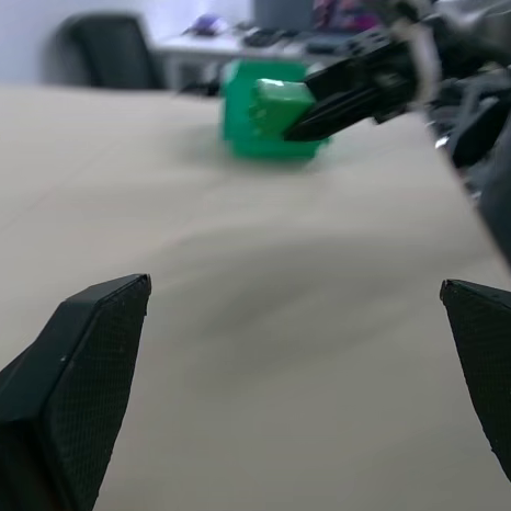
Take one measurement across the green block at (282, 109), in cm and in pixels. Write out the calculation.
Physical size ≈ 3.6 cm
Edges: (250, 106), (304, 112)
Size in the image = √((304 − 250)² + (112 − 106)²) = 54 px
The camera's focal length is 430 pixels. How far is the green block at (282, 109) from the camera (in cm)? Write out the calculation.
Depth = focal length × physical size ÷ size in the image = 430 × 3.6 ÷ 54 = 28.7 cm
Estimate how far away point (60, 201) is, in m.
0.392
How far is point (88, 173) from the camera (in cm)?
44.2
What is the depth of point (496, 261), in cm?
35.2
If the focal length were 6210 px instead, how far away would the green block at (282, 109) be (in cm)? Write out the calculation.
Depth = focal length × physical size ÷ size in the image = 6210 × 3.6 ÷ 54 = 414.0 cm
